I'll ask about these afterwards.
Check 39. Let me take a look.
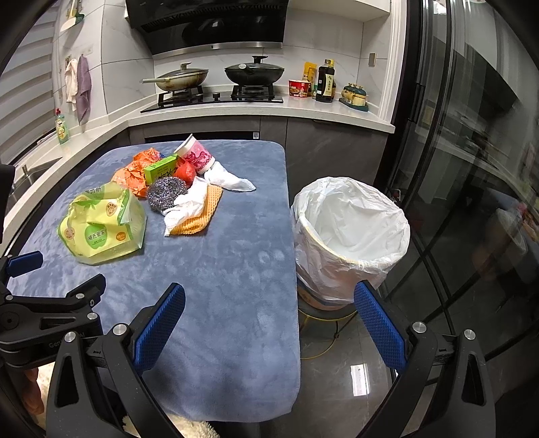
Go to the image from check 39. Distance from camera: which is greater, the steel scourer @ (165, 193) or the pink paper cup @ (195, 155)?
pink paper cup

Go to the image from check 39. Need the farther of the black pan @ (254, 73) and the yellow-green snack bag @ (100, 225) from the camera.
black pan

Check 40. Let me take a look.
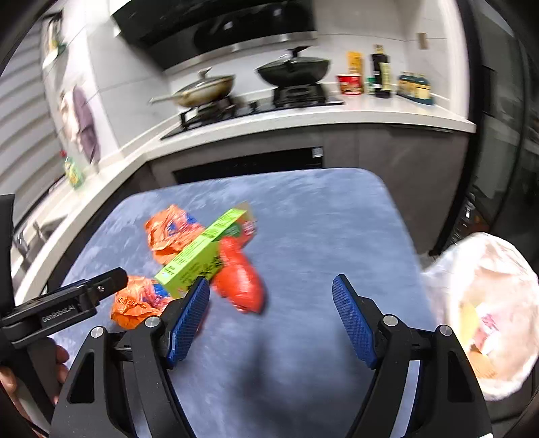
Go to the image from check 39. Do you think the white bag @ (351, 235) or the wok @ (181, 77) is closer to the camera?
white bag

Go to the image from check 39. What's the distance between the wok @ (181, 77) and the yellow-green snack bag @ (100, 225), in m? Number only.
0.98

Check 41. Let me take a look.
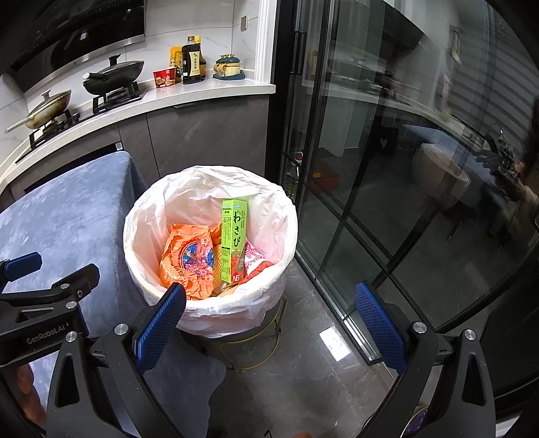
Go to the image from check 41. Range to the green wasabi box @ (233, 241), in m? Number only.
0.36

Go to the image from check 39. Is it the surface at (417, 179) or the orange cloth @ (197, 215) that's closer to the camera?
orange cloth @ (197, 215)

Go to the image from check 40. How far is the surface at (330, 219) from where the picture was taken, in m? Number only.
0.30

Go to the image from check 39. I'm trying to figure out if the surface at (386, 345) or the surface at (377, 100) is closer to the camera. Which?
surface at (386, 345)

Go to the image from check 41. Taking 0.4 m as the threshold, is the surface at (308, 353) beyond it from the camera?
yes

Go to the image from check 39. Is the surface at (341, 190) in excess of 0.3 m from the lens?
yes

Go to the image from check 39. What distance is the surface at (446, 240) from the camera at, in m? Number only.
0.56

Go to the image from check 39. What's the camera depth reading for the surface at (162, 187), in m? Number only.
0.36

